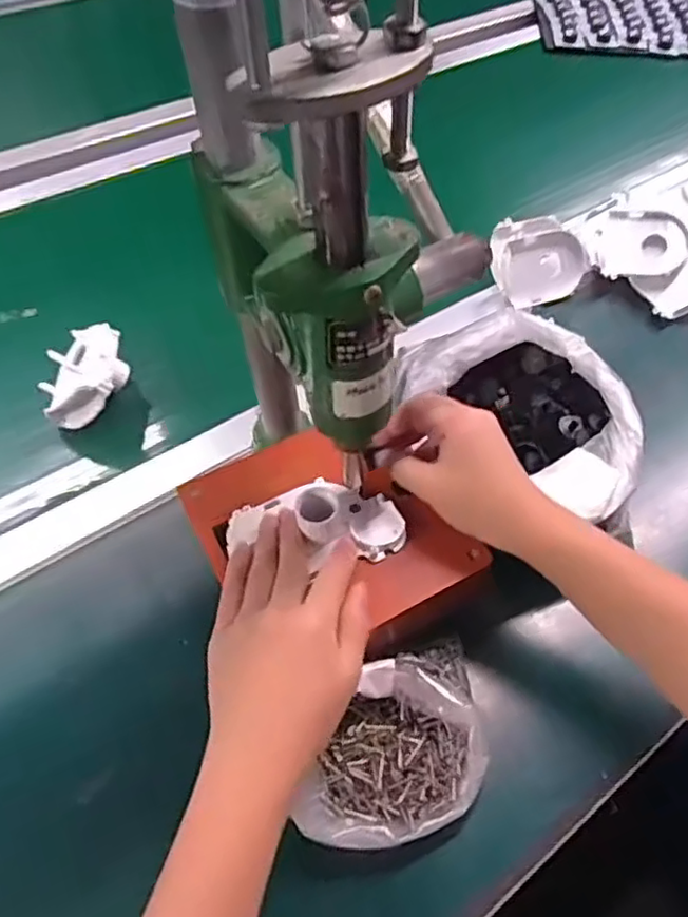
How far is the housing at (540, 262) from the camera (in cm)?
67.0
